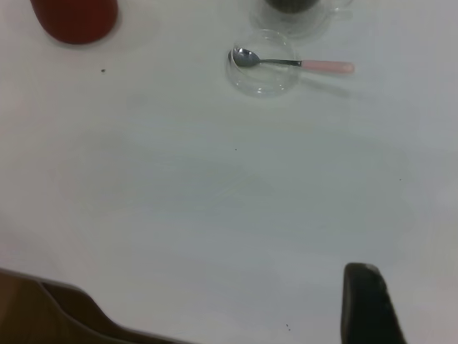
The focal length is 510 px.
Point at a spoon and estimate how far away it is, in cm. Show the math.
Location: (246, 57)
Edge pixels: (232, 56), (351, 72)
Size in the image = √((351 − 232)² + (72 − 56)²) = 120 px
Physical size ≈ 14.0 cm
Depth = focal length × physical size / size in the image = 510 × 14.0 / 120 = 59.5 cm
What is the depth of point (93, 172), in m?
0.527
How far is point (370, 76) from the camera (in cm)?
59.1
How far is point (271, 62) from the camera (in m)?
0.598
